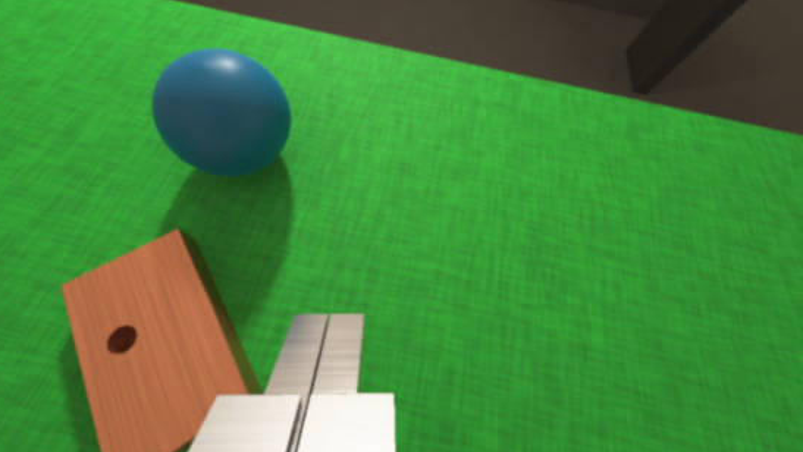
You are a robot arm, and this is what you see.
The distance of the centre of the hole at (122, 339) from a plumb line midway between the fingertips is 9.0 centimeters.
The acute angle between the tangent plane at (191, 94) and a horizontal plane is 25 degrees.
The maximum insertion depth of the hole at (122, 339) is 1.2 centimeters.
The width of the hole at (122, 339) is 1.2 centimeters.
